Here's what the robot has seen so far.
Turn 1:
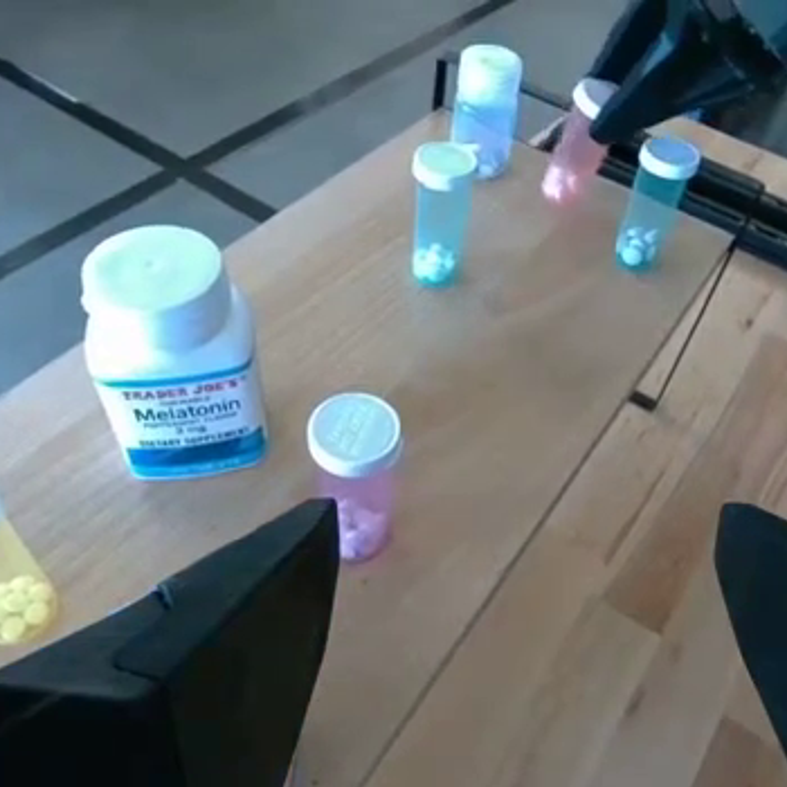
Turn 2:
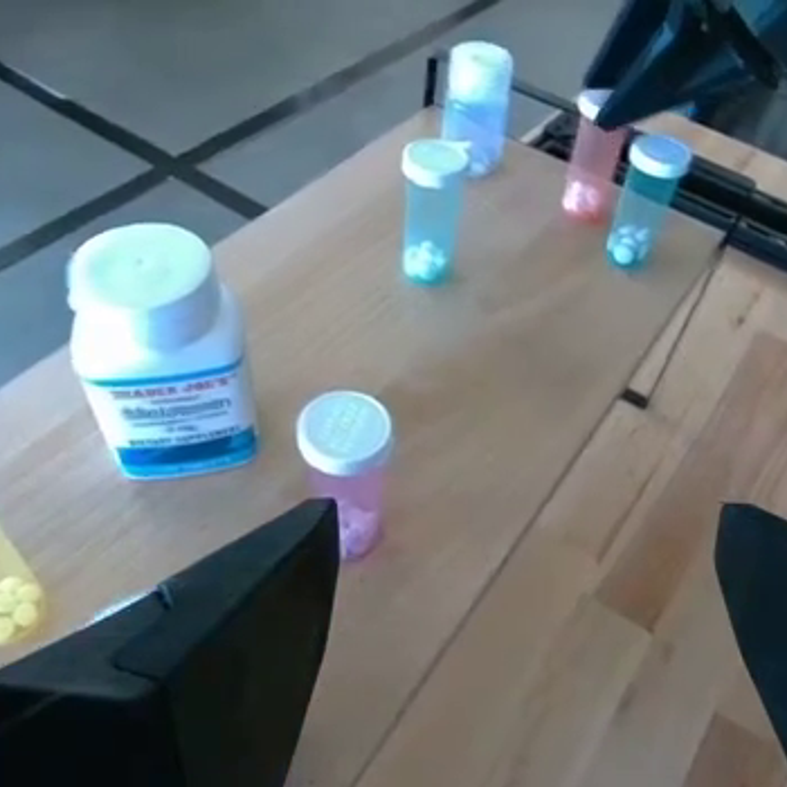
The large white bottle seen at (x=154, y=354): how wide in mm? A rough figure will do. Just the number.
50

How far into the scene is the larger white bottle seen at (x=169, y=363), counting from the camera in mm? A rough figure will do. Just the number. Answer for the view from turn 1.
219

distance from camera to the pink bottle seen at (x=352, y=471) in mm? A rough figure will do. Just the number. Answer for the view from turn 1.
205

